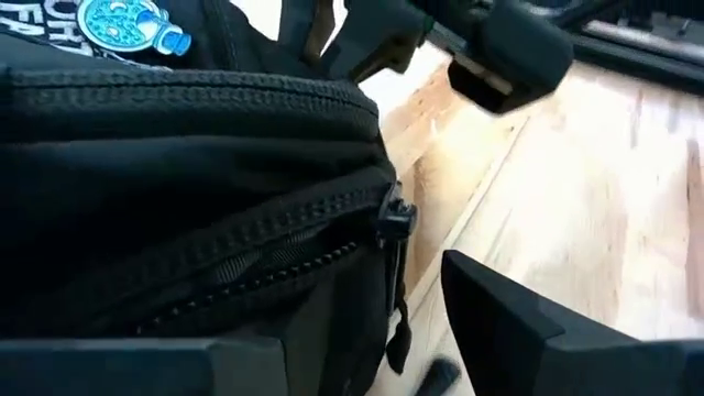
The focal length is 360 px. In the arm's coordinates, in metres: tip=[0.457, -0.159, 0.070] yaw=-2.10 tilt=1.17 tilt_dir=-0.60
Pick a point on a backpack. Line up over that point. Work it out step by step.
Backpack: pixel (160, 252)
Going straight down, the gripper lands at: (387, 263)
Gap right in the picture ≈ -0.055 m
Gap up in the picture ≈ -0.022 m (as if seen from straight overhead; perspective puts the point's pixel above the landing spot)
Picture right, in the arm's axes = (cos(yaw), sin(yaw)) = (cos(-2.10), sin(-2.10)) = (-0.505, -0.863)
Picture up, in the arm's axes = (-sin(yaw), cos(yaw)) = (0.863, -0.505)
Move = gap right · picture right + gap up · picture up = -0.055 · (-0.505, -0.863) + (-0.022) · (0.863, -0.505) = (0.009, 0.059) m
Goal = tip + move = (0.457, -0.159) + (0.009, 0.059) = (0.466, -0.100) m
Length of the move = √(0.009² + 0.059²) = 0.060 m
Lined up before moving (within 0.02 m)? 0.060 ≥ 0.02, so no
